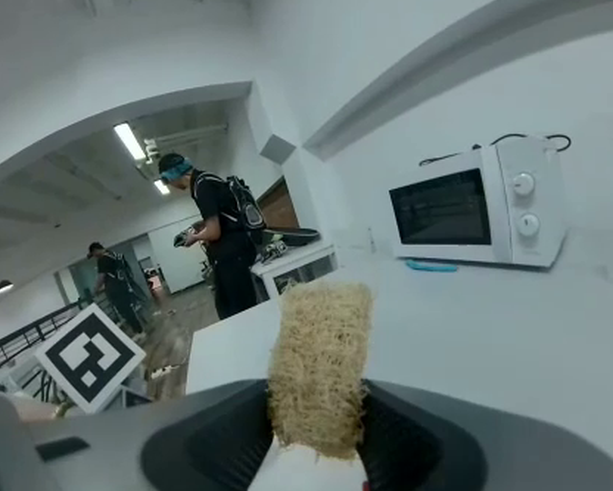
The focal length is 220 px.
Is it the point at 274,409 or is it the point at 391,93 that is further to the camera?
the point at 391,93

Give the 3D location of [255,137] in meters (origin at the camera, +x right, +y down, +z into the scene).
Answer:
(-0.434, -0.932, 1.828)

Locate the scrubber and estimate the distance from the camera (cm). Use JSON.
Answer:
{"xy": [317, 353], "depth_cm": 8.9}

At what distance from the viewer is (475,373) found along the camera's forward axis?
0.603 feet

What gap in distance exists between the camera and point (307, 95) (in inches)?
52.39

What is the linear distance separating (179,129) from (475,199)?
4.33m

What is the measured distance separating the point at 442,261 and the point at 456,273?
0.08 metres

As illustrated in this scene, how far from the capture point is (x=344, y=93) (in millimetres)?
1065

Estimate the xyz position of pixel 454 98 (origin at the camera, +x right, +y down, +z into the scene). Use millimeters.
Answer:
(586, -610, 726)

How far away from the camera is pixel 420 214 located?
536mm

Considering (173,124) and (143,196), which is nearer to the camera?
(173,124)

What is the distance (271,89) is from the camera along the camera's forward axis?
5.065 feet

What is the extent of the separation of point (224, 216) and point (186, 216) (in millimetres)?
4462

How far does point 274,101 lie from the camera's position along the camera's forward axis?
1546mm

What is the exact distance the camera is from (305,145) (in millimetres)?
1577

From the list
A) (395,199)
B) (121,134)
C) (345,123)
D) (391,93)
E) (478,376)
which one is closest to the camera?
(478,376)

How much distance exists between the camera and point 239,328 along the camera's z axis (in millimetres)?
524

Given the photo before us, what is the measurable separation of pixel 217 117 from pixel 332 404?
13.634 feet
